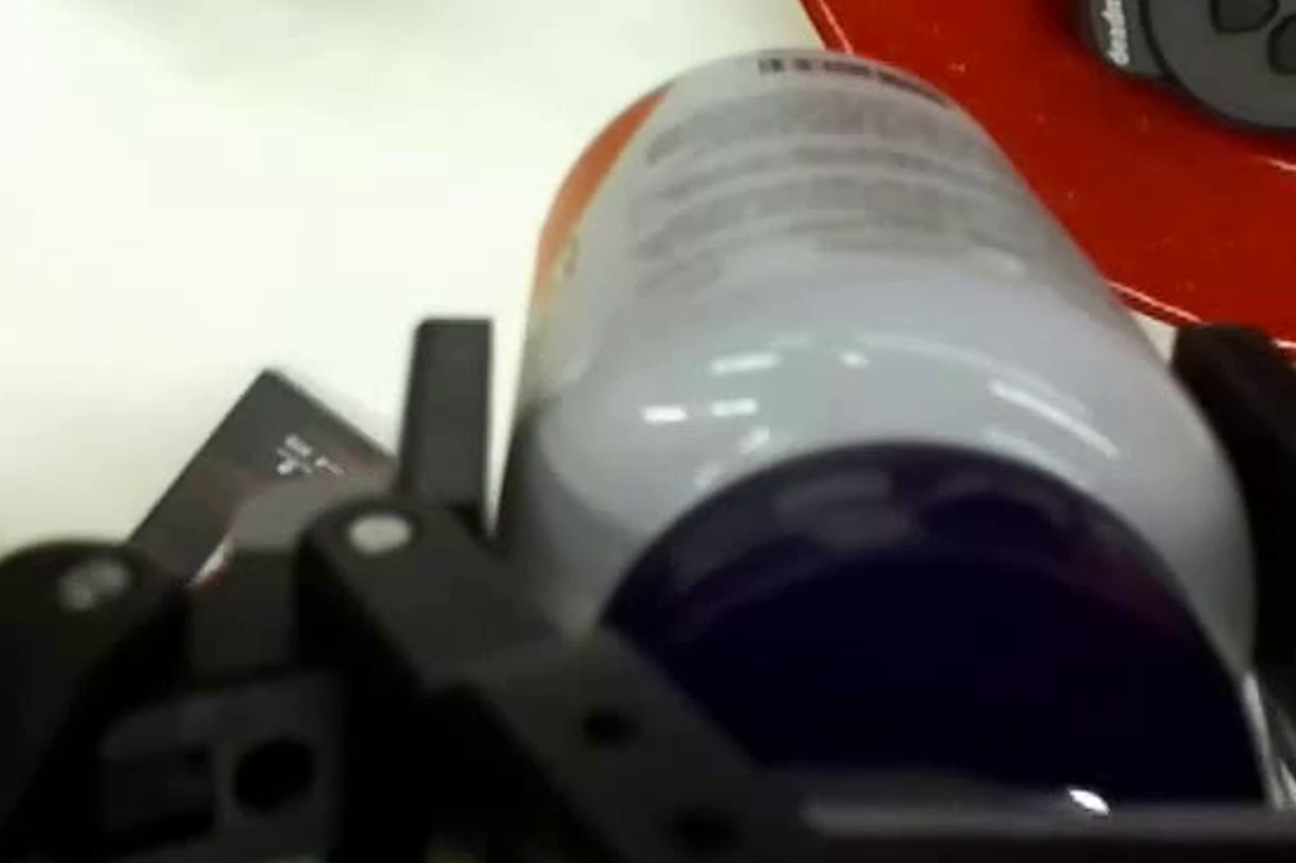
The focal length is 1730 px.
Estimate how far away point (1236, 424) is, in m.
0.15
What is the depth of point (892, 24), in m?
0.33
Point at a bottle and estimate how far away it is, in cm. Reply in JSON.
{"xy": [873, 483], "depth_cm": 13.1}
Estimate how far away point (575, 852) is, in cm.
8.5
